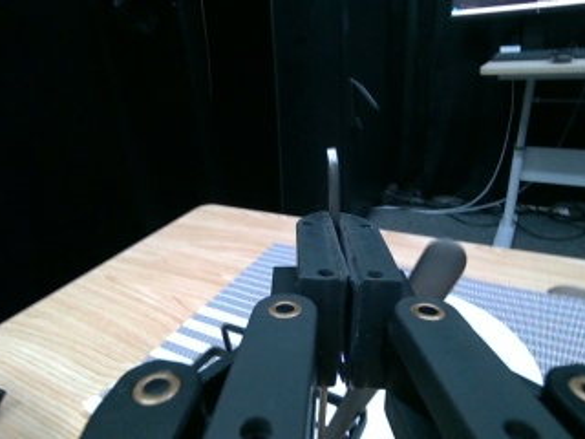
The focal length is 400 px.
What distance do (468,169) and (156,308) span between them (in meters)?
1.837

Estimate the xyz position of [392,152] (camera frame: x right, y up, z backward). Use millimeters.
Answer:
(524, 351, -2082)

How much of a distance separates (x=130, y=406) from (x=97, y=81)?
52.84 inches

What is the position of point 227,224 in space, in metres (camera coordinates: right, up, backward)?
(-0.101, -0.007, -0.625)

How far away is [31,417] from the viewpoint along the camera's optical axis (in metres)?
0.328

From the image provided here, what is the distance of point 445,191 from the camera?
2.036m

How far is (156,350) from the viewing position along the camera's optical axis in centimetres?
38.5

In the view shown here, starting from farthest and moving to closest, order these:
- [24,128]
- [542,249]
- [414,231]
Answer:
[414,231]
[542,249]
[24,128]

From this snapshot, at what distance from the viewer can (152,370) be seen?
0.058 meters

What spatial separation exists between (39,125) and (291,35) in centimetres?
87.6

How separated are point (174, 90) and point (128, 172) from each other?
34.0 centimetres

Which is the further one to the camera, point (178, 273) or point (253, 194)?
point (253, 194)

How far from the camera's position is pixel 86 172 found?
1.205m

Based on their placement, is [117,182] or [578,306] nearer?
[578,306]

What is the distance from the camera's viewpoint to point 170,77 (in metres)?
1.403

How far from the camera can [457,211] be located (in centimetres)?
192.4

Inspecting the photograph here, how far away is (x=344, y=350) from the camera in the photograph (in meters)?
0.083

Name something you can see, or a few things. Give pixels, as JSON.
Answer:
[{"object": "thin metal utensil handle", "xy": [333, 183]}]
